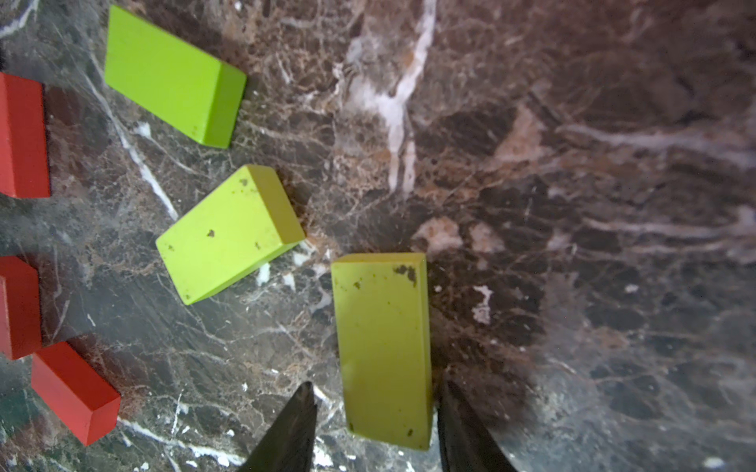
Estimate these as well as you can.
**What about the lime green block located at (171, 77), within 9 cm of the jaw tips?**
No

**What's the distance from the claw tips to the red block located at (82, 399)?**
The gap is 7.6 in.

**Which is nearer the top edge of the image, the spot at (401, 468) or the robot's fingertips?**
The robot's fingertips are closer to the top edge than the spot at (401, 468).

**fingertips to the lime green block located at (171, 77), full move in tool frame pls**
It's 3.0 in to the left, 3.7 in up and 2.0 in forward.

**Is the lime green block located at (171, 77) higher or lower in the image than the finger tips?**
In the image, the lime green block located at (171, 77) appears higher than the finger tips.

